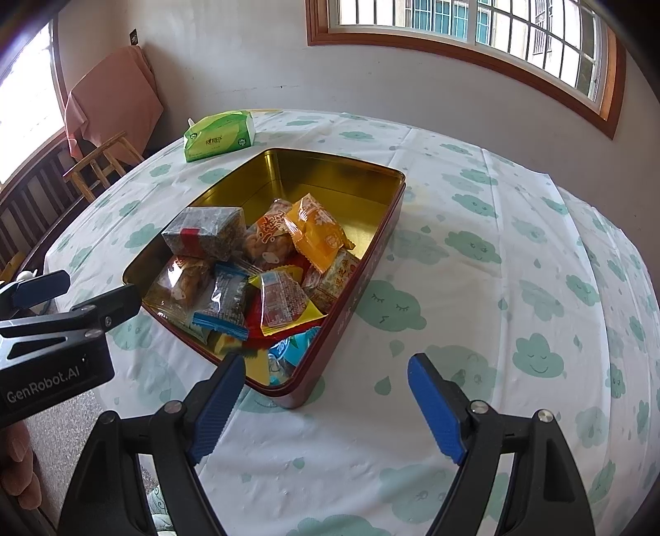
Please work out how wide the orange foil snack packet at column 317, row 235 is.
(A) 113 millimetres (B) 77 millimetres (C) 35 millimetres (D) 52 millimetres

(C) 35 millimetres

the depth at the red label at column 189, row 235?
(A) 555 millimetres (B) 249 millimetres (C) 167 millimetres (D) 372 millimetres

(C) 167 millimetres

